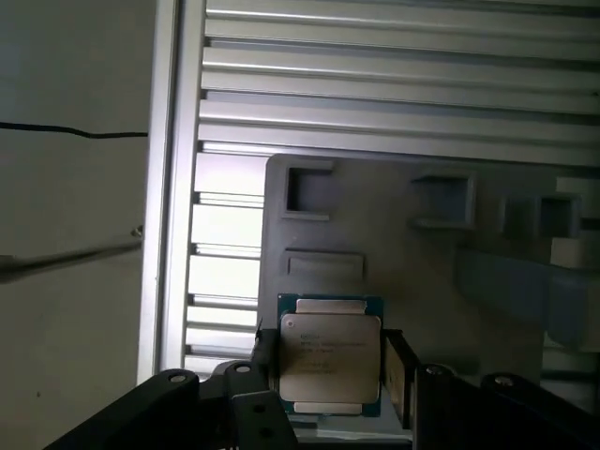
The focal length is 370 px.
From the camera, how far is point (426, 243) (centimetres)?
27.6 cm
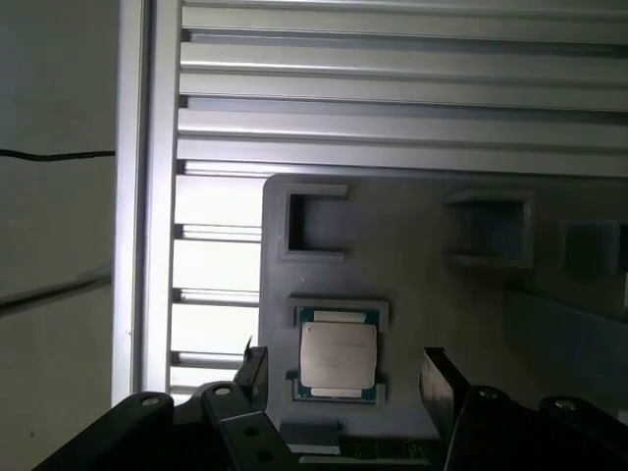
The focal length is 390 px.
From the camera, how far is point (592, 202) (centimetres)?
22.8 cm
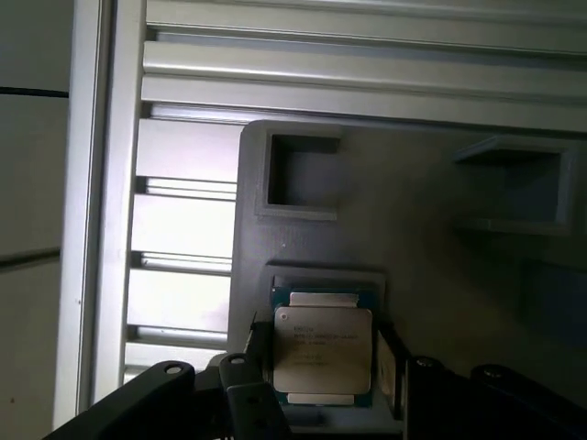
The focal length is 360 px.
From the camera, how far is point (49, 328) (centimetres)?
104.8 cm
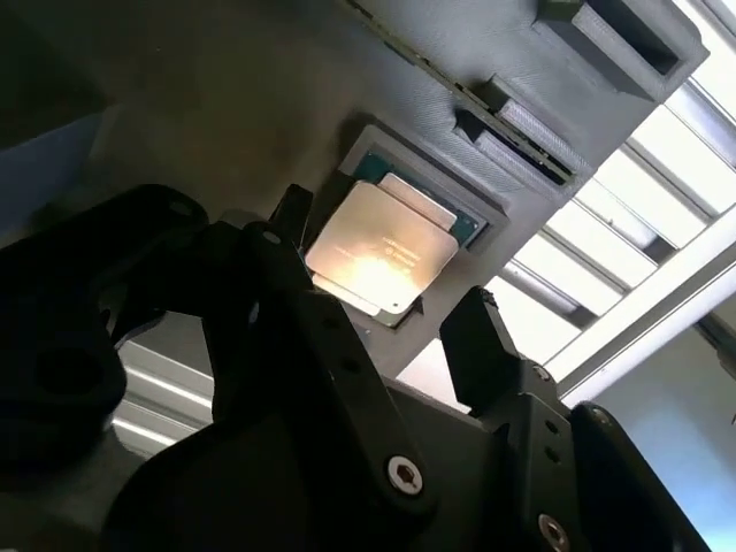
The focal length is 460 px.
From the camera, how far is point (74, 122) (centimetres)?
12.7 cm
